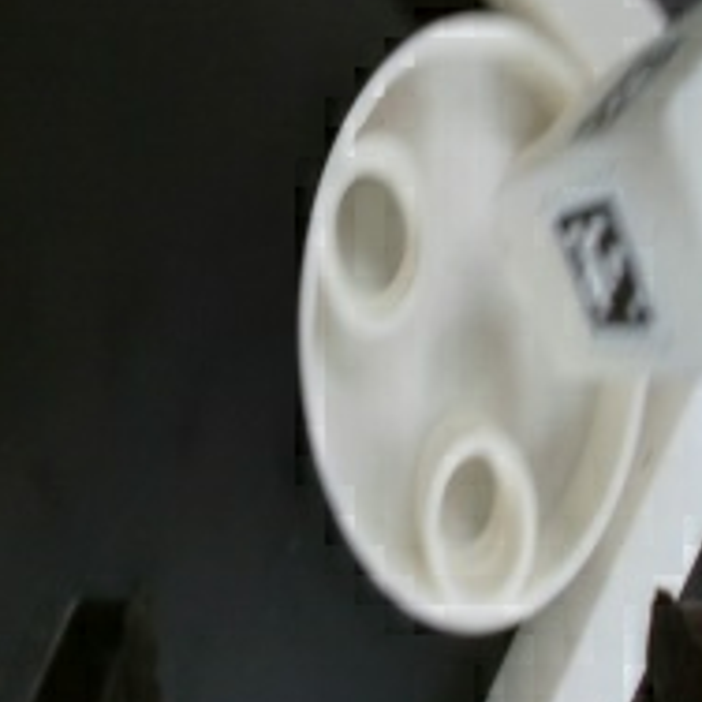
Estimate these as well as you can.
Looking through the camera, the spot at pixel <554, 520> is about 197 millimeters away.
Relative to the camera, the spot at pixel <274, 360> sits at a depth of 195 millimeters.
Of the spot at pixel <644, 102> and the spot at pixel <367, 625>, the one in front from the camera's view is the spot at pixel <644, 102>.
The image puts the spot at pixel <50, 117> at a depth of 185 millimeters.
